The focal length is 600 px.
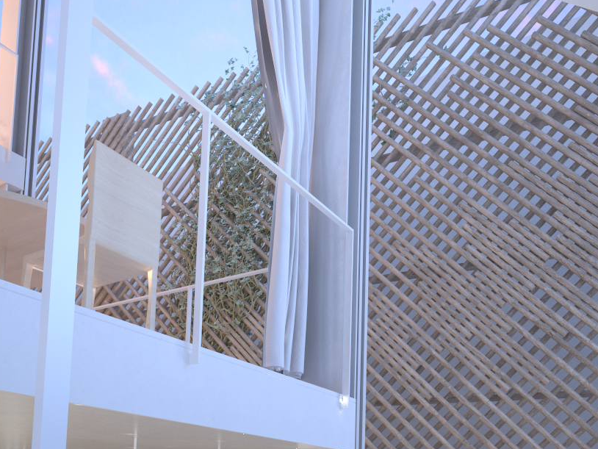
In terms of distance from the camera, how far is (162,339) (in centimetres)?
116

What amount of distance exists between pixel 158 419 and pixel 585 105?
3272mm

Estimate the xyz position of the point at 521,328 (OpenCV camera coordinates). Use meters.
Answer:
(1.20, 0.54, 3.33)

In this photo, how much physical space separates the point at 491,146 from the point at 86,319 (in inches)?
130

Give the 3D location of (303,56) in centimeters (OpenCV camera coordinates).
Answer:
(1, -49, 220)

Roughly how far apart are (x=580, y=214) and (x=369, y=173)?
1812mm

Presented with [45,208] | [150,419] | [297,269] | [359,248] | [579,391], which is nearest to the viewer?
[150,419]

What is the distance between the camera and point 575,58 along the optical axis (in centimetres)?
384

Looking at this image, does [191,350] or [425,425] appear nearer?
[191,350]

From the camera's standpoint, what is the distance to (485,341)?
3.38 m

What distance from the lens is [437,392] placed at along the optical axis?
337 centimetres

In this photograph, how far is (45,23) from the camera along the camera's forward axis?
364 cm

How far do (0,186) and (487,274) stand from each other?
2581 millimetres

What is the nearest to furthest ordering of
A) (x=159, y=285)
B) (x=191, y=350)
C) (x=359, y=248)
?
(x=191, y=350) < (x=359, y=248) < (x=159, y=285)

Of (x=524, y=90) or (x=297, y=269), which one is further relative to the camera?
(x=524, y=90)

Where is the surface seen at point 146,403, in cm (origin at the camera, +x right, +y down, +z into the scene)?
(-28, 32, 108)

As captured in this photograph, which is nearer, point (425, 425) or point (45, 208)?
point (45, 208)

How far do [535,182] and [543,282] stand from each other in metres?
0.57

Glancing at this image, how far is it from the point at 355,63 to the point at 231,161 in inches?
93.2

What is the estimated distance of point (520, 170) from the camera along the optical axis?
12.2ft

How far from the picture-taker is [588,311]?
10.6ft

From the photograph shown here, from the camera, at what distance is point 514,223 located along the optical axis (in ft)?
11.8

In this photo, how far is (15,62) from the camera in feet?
11.0
